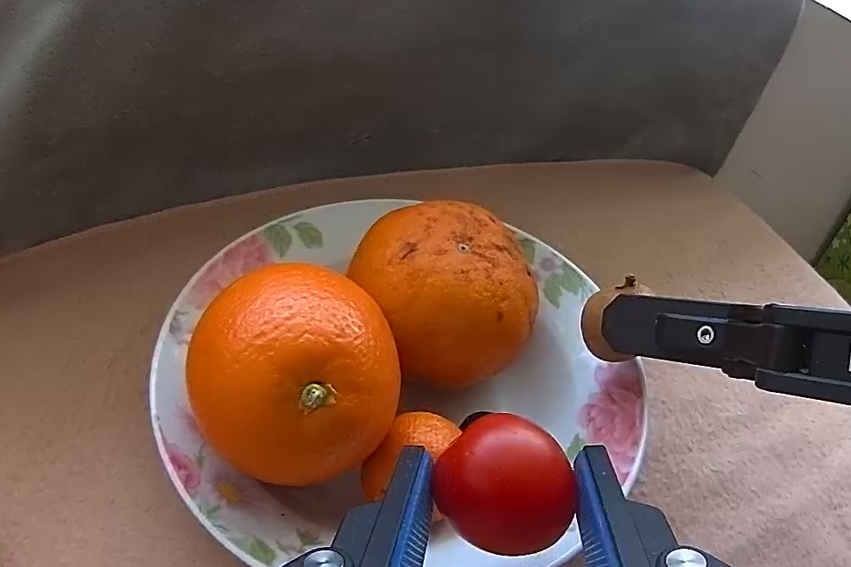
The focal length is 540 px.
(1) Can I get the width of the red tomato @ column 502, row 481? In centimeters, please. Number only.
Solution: 3.1
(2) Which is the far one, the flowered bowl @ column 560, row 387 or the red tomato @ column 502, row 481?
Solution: flowered bowl
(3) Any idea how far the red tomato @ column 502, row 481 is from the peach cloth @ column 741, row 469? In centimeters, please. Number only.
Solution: 15.2
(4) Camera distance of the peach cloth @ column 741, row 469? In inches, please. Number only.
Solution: 8.4
